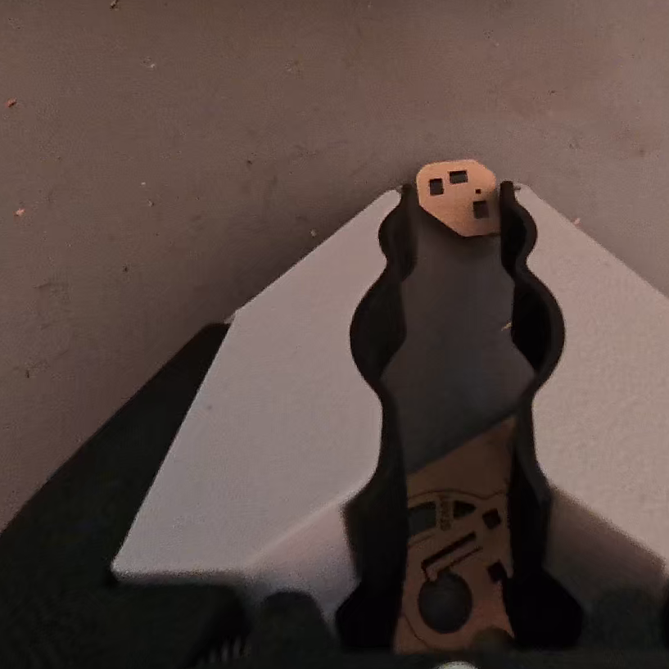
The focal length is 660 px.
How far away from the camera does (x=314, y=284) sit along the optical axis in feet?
0.344

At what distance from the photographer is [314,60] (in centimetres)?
17.9

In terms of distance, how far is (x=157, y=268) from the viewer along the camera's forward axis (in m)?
0.182

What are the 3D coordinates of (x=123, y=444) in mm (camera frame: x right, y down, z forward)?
(-23, 11, 85)

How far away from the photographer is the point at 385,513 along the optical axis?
0.259 ft

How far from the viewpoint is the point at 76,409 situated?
7.12 inches

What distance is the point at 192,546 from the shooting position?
0.073 meters

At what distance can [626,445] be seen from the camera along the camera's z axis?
0.073 meters

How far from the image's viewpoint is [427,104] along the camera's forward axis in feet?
0.542

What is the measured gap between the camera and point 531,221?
4.38 inches
